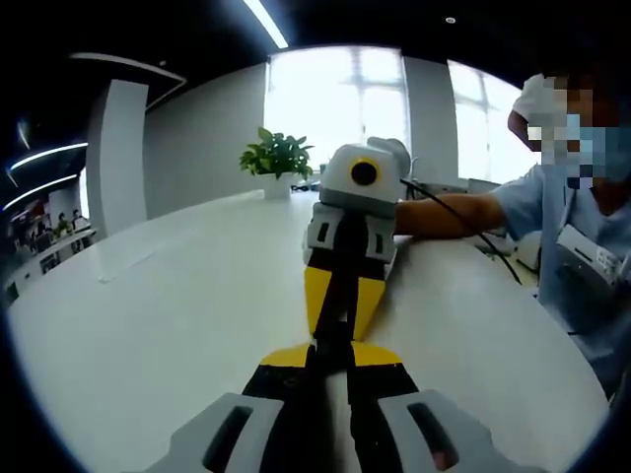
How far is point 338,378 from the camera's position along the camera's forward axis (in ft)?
0.344

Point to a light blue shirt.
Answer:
[555, 281]

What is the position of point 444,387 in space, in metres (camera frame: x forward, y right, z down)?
(0.087, 0.070, 0.081)

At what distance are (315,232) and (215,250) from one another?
0.718 ft

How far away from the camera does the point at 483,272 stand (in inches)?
8.36

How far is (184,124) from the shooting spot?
2.159m

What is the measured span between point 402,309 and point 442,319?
0.119 feet

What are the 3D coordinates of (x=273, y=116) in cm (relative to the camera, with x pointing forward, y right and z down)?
(212.8, -62.9, -161.8)

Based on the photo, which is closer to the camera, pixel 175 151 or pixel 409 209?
pixel 409 209

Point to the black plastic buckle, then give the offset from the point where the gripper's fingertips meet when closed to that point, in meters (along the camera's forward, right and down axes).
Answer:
(333, 349), offset (-0.004, 0.008, 0.012)

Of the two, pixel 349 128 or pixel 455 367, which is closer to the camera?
pixel 455 367

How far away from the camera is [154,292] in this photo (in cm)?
18.5

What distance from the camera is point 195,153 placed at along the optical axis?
2.301 metres

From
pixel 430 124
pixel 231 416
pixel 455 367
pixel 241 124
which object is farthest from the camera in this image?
pixel 241 124

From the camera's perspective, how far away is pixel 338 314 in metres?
0.161

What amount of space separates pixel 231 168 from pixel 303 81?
1.441 meters

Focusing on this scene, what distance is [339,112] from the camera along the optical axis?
2.033 meters

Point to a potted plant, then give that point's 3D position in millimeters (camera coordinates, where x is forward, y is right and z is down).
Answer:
(277, 158), at (873, -217, -415)

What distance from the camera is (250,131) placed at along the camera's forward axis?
2160 mm

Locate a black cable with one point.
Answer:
(491,245)

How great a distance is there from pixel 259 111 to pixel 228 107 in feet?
1.639

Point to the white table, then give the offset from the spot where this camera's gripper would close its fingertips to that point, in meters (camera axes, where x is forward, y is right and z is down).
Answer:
(177,305), offset (0.043, -0.146, 0.007)
